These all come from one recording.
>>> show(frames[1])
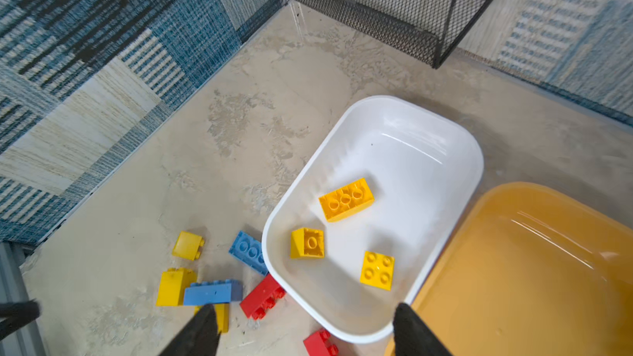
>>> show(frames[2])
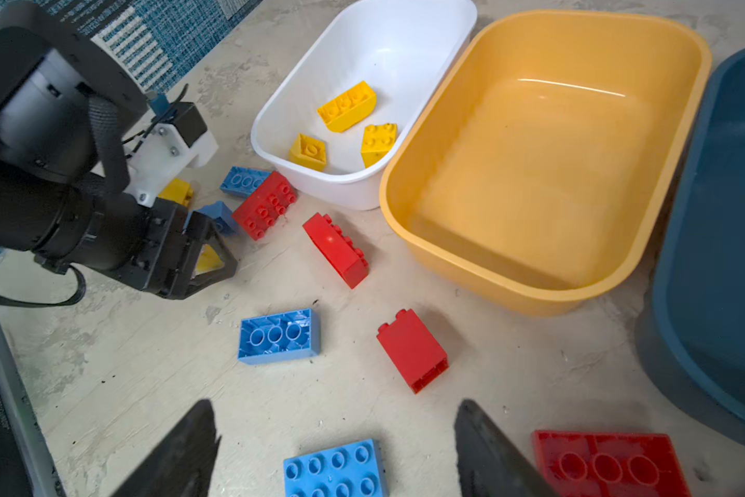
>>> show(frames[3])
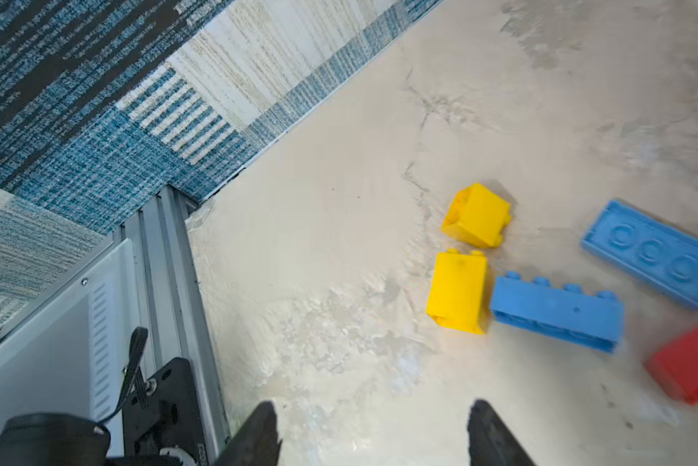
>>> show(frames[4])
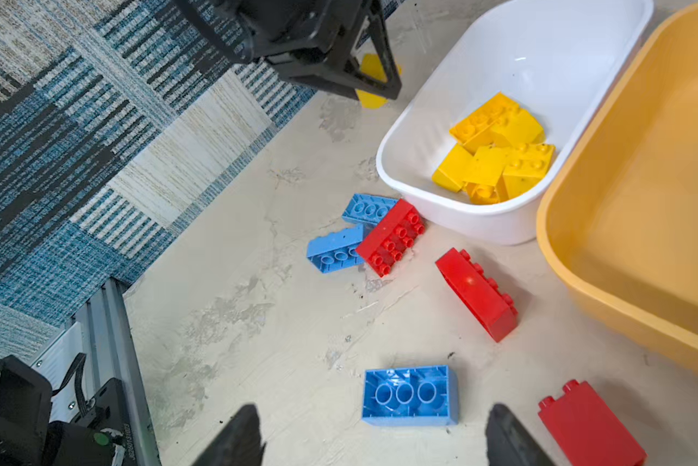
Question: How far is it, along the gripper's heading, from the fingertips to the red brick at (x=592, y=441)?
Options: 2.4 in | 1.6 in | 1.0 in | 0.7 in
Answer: 2.4 in

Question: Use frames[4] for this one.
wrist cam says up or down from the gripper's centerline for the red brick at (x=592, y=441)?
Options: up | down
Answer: down

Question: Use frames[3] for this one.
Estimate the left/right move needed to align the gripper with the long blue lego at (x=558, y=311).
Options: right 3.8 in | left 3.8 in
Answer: right 3.8 in

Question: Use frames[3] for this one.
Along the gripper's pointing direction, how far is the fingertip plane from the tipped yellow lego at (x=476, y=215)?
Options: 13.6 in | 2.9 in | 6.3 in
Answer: 6.3 in

